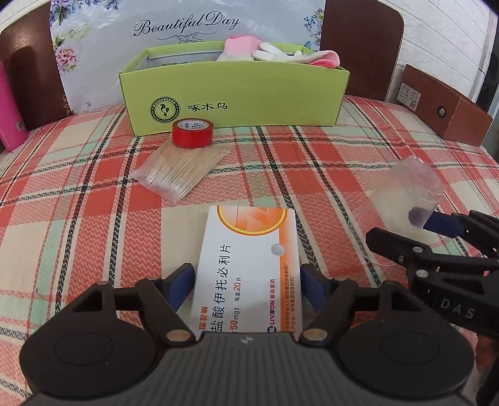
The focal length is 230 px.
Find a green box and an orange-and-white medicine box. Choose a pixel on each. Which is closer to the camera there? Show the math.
Green box: pixel (163, 89), depth ≈ 22.1 cm
Orange-and-white medicine box: pixel (246, 289), depth ≈ 12.9 cm
Comparison: 12.9 < 22.1
Closer to the camera: orange-and-white medicine box
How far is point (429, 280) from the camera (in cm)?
8.4
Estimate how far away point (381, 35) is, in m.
0.32
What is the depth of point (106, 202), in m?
0.20
